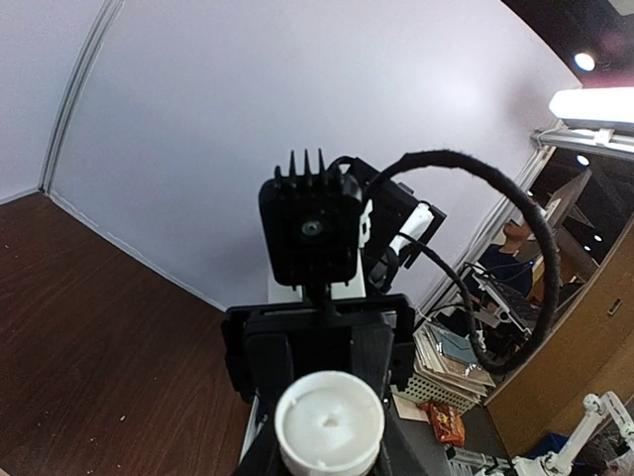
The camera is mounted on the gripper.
Prompt: Estimate depth: point (x=452, y=182). Give it in cm. Just the number.
Response: 67.7

Prompt: point (x=203, y=377) or point (x=104, y=347) nearer to camera
Response: point (x=104, y=347)

Prompt: Of point (x=67, y=304) and point (x=79, y=398), which is a longer way from the camera?
Response: point (x=67, y=304)

Prompt: At what distance from the camera does point (x=88, y=366) appear in cm? Just the number.
Response: 40.2

Prompt: What distance is point (x=96, y=378) from the camera at in cm? Just the number.
Response: 39.4

Prompt: For the log: distance between point (x=96, y=378) and point (x=79, y=398) in cm? Just the number.
Response: 4.7

